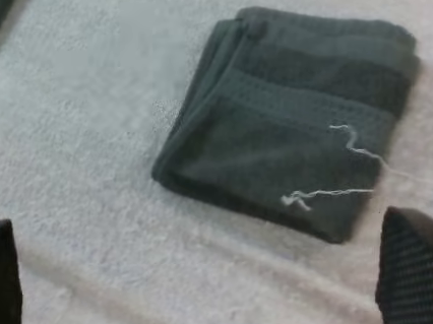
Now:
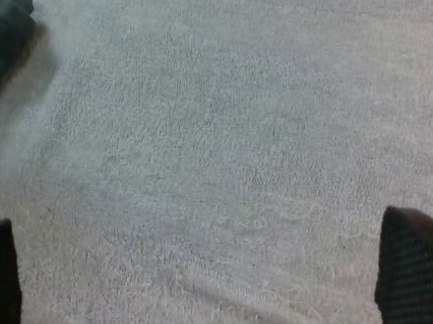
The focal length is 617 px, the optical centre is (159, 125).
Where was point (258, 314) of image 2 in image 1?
[273, 270]
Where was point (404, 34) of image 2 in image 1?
out of view
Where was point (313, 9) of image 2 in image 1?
out of view
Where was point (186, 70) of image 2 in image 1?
[211, 22]
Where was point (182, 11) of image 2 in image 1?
out of view
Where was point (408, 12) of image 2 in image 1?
out of view
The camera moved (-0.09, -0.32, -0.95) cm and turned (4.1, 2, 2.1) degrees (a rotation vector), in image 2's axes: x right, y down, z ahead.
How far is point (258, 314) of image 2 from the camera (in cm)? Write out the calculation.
Match in image 1: (273, 270)
Lens distortion: small
With the camera's turn undone = (273, 270) rotated by (-4.1, -2, -2.1) degrees = (259, 312)
Disparity in y = 312 - 314 = -2 px, too small to triangulate
Estimated depth ≈ 40.3 cm
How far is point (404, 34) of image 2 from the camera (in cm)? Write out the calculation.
Match in image 1: out of view, so can't triangulate
Estimated depth ≈ 47.4 cm
